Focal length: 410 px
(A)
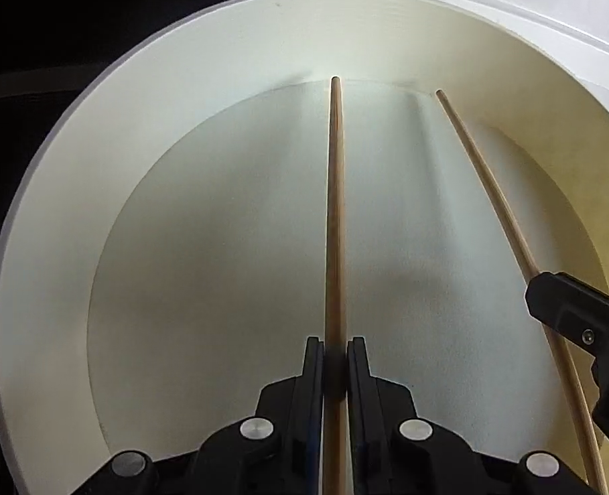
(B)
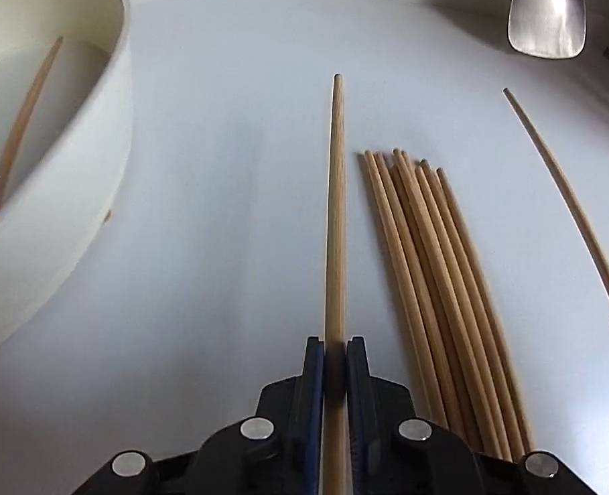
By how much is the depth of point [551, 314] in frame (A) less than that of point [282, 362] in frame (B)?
2.0 inches

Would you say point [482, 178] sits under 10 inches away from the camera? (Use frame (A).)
yes

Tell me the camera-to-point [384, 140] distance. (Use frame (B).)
around 9.7 inches

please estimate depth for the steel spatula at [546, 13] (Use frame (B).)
around 10.6 inches

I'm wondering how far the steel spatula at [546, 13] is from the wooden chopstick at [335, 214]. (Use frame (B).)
around 11.8 inches

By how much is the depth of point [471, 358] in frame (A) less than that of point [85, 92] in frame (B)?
2.4 inches

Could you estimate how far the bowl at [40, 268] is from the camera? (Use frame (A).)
around 4.6 inches

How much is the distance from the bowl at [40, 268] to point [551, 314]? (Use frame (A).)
around 7.0 inches

